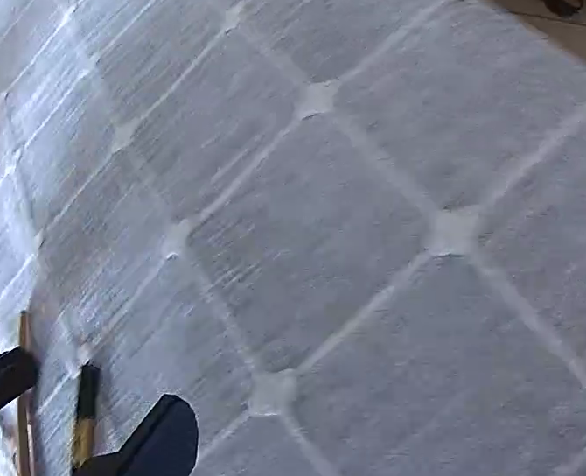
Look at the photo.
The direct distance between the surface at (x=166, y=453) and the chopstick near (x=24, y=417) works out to 162 millimetres.
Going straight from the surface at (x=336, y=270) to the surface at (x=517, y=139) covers 68 millimetres.
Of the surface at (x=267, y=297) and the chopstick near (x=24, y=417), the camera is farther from the chopstick near (x=24, y=417).
